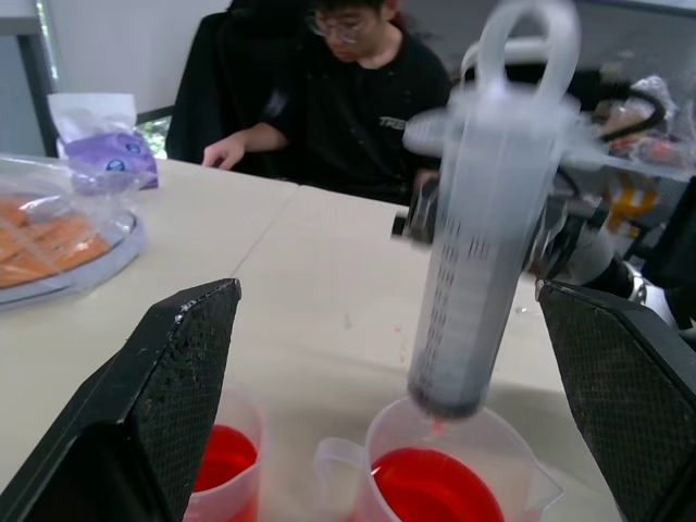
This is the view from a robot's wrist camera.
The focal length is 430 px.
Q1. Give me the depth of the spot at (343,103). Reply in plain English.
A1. Close to 38.9 in.

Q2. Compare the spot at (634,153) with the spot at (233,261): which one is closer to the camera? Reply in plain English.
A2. The nearer one is the spot at (233,261).

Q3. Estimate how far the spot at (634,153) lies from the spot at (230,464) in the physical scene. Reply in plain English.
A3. My estimate is 61.3 in.

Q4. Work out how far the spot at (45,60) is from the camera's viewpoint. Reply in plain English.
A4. That's 33.3 in.

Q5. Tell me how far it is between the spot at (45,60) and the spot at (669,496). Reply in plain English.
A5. Just about 43.9 in.

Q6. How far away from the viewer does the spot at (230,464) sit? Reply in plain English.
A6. It's 9.9 in away.

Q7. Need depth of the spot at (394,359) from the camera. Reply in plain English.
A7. It's about 16.0 in away.

